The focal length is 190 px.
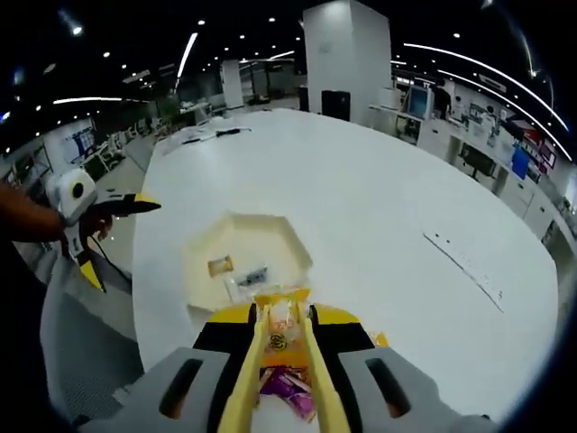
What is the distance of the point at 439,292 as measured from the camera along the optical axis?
0.23 metres

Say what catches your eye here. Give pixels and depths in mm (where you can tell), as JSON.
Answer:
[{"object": "cream hexagonal tray", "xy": [288, 242], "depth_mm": 332}, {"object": "small clear-wrapped snack", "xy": [280, 326]}, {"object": "white worktop", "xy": [405, 199], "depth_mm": 427}]

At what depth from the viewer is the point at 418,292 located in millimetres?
241

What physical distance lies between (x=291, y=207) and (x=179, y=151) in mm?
809

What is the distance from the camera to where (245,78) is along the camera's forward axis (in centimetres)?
473.7

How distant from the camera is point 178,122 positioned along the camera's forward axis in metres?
4.15

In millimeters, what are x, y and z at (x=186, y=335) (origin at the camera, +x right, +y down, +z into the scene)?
(-146, 169, 218)

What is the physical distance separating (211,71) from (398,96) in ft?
18.32

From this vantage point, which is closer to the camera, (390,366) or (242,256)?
(390,366)

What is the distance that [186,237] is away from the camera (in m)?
0.37

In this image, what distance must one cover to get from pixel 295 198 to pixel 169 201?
0.37m

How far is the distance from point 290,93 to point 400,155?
603.2cm

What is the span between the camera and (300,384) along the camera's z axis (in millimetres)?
161

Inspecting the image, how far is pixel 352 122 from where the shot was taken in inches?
95.40

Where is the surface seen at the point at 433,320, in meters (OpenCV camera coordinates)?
(0.230, 0.154, 0.198)

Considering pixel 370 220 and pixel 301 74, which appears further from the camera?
pixel 301 74

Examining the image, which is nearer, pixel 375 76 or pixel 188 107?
pixel 375 76

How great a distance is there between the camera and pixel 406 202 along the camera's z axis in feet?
1.37
